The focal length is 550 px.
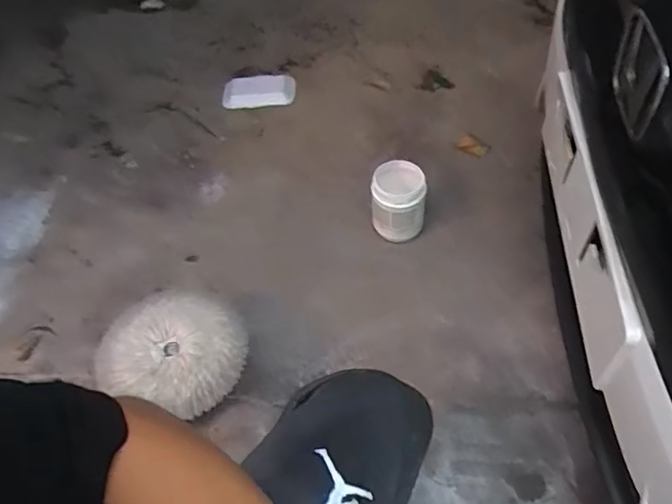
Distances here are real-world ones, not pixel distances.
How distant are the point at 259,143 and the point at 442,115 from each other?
41.2 centimetres

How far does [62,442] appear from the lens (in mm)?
327

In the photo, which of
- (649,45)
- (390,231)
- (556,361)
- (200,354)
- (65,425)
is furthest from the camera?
(390,231)

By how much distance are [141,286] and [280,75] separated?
57.2 centimetres

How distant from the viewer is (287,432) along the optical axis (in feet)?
1.929

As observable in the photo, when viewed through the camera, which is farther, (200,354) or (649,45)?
(200,354)

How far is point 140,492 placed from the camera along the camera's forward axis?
30.4 cm

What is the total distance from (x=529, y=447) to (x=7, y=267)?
3.193ft

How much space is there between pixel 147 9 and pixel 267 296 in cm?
94.0

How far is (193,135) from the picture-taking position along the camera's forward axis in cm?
124.0

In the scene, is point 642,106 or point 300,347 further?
point 300,347

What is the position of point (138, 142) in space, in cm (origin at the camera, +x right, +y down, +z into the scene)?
(-41.7, -23.1, 116.6)

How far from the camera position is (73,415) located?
0.324 metres

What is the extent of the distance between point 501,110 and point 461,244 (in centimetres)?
38.2

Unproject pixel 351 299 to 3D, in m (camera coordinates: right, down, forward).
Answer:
(0.028, 0.087, 1.010)

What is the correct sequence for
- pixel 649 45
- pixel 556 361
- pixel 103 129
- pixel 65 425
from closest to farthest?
pixel 65 425
pixel 649 45
pixel 556 361
pixel 103 129

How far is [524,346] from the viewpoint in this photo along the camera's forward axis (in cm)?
92.4

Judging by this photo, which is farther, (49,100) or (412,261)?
(49,100)

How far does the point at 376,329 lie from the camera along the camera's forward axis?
92.5 cm

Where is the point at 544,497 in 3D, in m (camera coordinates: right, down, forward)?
(0.296, 0.347, 0.782)

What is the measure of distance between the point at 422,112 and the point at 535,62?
0.339 m

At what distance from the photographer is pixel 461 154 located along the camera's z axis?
1.162m

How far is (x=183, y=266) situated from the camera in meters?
1.030
